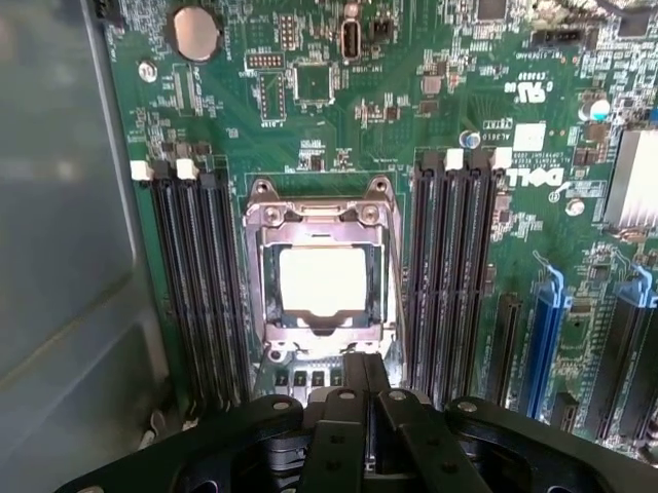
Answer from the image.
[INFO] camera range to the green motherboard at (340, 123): 7.1 inches
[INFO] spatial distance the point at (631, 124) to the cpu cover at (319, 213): 5.7 inches
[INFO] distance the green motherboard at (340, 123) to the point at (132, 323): 5.5 inches
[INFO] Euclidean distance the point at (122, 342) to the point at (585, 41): 9.6 inches
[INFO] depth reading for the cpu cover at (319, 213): 7.5 inches
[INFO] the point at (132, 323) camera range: 7.9 inches
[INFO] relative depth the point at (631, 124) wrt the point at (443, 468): 4.0 inches
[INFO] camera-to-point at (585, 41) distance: 6.5 inches
